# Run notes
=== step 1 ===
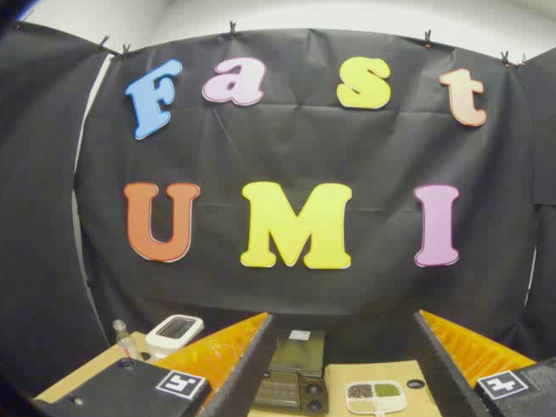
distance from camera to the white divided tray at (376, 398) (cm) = 50.0
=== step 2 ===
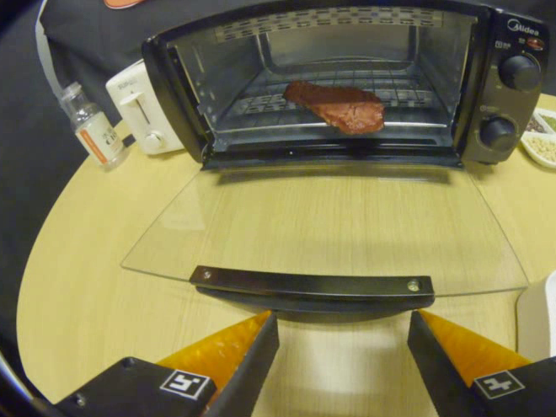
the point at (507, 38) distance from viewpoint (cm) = 10.2
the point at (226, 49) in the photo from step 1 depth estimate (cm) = 92.1
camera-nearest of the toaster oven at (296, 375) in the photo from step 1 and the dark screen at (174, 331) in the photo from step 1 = toaster oven
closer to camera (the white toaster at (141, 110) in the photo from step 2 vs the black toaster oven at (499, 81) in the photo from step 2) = black toaster oven
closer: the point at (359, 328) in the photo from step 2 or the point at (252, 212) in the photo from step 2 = point at (359, 328) in the photo from step 2
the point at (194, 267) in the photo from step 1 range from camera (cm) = 89.0
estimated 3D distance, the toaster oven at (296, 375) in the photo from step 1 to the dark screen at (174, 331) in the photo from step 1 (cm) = 43.9
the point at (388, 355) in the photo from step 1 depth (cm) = 75.3
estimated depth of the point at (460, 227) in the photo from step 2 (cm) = 19.6
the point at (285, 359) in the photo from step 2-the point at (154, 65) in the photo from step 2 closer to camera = point at (285, 359) in the photo from step 2
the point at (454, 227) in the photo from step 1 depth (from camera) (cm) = 73.2
